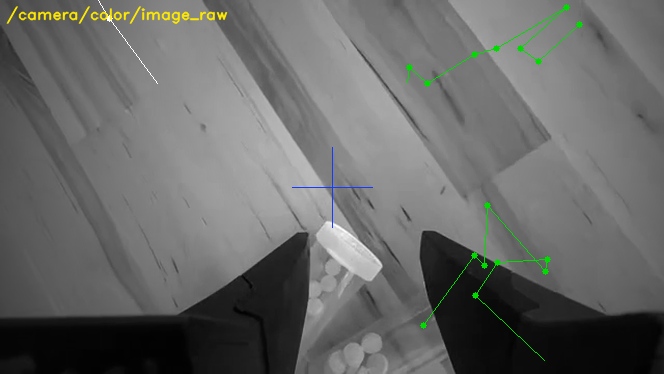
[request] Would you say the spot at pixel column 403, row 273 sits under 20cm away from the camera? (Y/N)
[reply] Y
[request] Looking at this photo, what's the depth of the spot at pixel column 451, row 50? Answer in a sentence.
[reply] It's about 14cm away.
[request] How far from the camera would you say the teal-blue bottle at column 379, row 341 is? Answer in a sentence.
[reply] It's 13cm away.
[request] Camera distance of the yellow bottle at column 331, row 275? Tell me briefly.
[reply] About 14cm.
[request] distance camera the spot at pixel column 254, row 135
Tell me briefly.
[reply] Roughly 15cm.
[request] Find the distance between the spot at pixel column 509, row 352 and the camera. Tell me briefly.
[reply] Somewhere near 6cm.
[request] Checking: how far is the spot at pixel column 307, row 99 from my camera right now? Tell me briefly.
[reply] Approximately 15cm.
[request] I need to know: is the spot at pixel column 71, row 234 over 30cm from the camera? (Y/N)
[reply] N
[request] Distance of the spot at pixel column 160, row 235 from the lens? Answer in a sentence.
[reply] It's roughly 15cm from the lens.
